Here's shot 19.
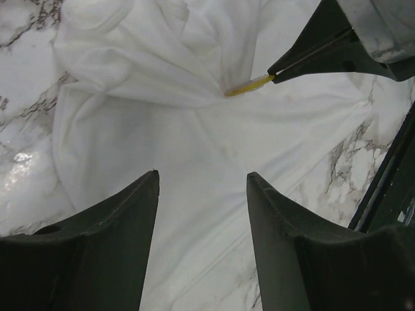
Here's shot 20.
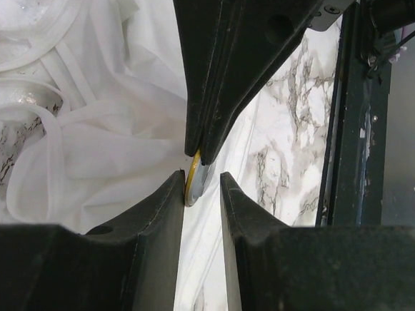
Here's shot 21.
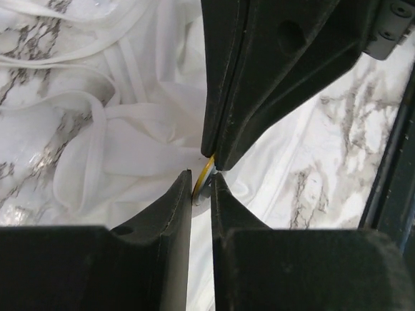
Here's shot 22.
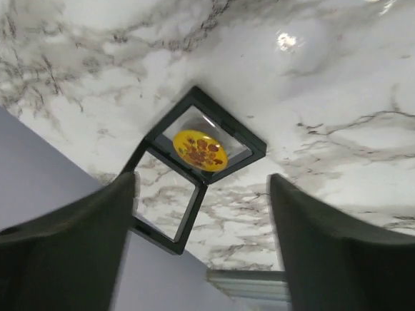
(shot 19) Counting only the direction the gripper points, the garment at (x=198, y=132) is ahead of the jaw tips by 8.8 centimetres.
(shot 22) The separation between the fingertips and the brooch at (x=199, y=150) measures 6.1 centimetres.
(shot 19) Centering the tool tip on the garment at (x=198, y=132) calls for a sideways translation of 0.7 centimetres left.
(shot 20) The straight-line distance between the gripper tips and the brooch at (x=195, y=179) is 1.5 centimetres.
